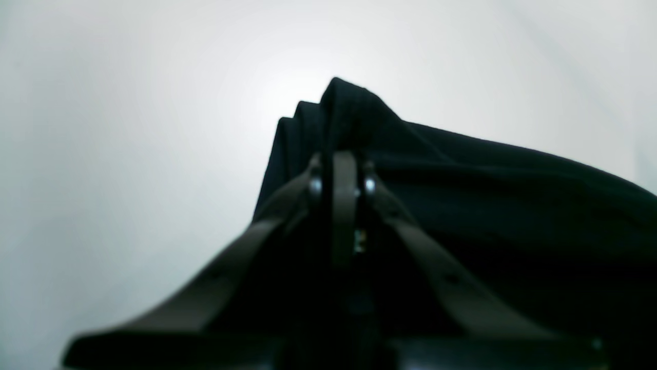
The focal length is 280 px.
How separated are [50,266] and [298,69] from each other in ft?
0.588

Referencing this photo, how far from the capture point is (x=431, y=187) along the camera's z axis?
6.57 inches

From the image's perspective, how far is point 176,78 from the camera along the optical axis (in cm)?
17.5

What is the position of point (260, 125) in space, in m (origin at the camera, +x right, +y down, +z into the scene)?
(-0.046, -0.039, 0.176)

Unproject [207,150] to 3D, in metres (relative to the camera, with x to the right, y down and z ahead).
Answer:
(-0.076, -0.022, 0.168)

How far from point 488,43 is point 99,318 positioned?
1.016ft

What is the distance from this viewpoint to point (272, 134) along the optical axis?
0.175 metres

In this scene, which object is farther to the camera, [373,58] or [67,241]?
[373,58]

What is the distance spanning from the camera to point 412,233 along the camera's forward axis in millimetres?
78

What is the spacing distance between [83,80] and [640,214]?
365 mm

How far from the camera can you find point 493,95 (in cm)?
20.6

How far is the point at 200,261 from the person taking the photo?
0.504ft

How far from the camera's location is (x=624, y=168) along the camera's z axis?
0.209 meters

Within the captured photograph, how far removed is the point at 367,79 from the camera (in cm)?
19.4

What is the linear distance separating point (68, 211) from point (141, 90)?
0.080m

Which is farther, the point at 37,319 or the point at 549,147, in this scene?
the point at 549,147

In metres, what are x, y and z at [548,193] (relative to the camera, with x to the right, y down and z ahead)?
(0.136, 0.004, 0.176)

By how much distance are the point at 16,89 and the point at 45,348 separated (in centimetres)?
14.7

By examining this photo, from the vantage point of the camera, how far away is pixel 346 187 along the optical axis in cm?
10.3

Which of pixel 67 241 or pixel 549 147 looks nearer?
pixel 67 241

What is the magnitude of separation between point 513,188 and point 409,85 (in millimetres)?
97
